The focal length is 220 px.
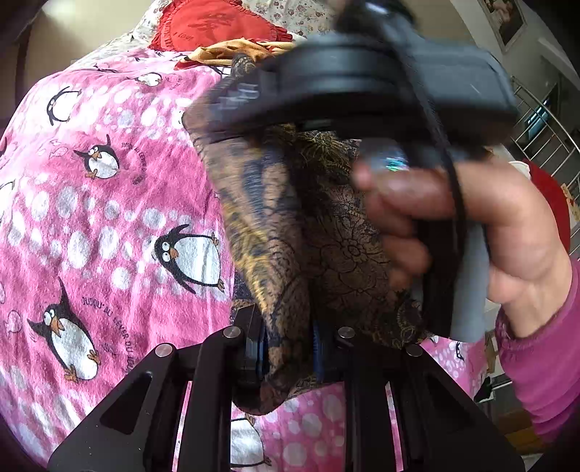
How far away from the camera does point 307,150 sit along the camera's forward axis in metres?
0.22

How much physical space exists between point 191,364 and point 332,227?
16.7 cm

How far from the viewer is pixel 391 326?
19.1 centimetres

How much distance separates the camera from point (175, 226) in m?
0.15

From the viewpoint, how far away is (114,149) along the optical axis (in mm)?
140

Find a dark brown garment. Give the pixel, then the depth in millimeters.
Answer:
[326, 236], 197 millimeters

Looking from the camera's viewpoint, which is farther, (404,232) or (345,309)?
(345,309)

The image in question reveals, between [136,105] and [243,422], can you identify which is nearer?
[243,422]

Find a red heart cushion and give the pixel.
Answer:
(214, 25)

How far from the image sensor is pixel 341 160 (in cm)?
23.9

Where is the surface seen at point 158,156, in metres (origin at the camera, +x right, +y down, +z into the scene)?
(-0.114, -0.072, 0.166)

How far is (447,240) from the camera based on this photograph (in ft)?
0.25

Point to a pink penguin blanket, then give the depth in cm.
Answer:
[108, 217], 11.9 cm

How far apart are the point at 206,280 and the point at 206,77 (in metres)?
0.25

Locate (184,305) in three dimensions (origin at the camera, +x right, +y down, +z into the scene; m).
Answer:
(-0.067, 0.044, 0.131)

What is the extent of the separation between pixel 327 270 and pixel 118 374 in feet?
0.57

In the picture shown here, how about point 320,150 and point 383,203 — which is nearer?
point 383,203

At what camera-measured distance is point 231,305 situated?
150 mm

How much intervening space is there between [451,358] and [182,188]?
419mm

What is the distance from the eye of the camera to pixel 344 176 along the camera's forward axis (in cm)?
23.6
